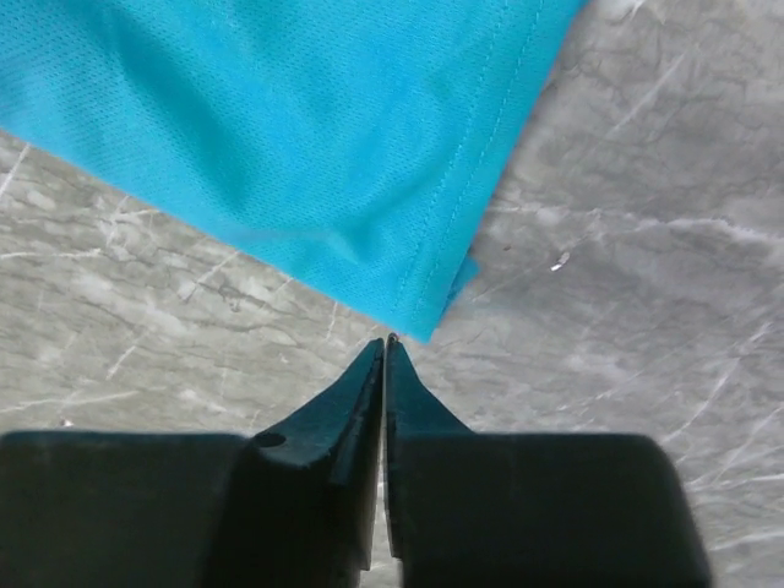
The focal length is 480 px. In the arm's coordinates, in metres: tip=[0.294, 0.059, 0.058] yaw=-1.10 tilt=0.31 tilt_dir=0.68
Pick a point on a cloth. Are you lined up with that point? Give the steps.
Cloth: pixel (331, 135)
Spot straight below the gripper: (395, 283)
Gap right in the picture ≈ -0.020 m
Gap up in the picture ≈ 0.055 m
Picture right, in the arm's axes = (cos(yaw), sin(yaw)) = (cos(-1.10), sin(-1.10)) = (0.454, -0.891)
Picture up, in the arm's axes = (-sin(yaw), cos(yaw)) = (0.891, 0.454)
Move = gap right × picture right + gap up × picture up = -0.020 × (0.454, -0.891) + 0.055 × (0.891, 0.454) = (0.040, 0.043) m
Goal = tip + move = (0.294, 0.059) + (0.040, 0.043) = (0.334, 0.102) m
Distance to move = √(0.040² + 0.043²) = 0.059 m
Lined up (within 0.02 m)? 0.059 ≥ 0.02, so no
